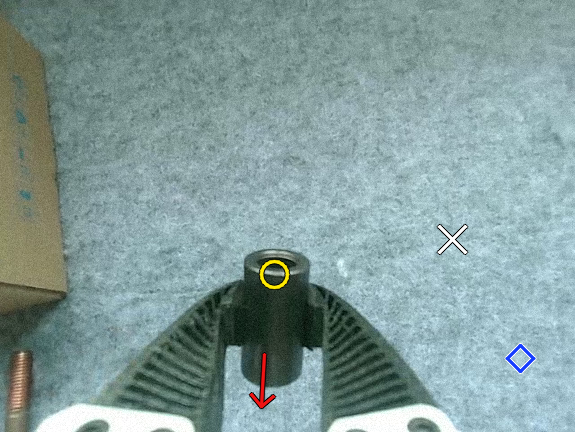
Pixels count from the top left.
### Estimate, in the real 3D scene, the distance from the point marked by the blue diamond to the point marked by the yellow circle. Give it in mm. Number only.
138

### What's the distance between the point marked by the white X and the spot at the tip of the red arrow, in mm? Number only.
121

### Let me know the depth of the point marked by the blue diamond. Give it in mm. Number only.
184

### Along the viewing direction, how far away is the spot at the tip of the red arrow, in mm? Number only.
188

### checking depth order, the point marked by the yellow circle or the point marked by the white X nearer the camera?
point marked by the yellow circle

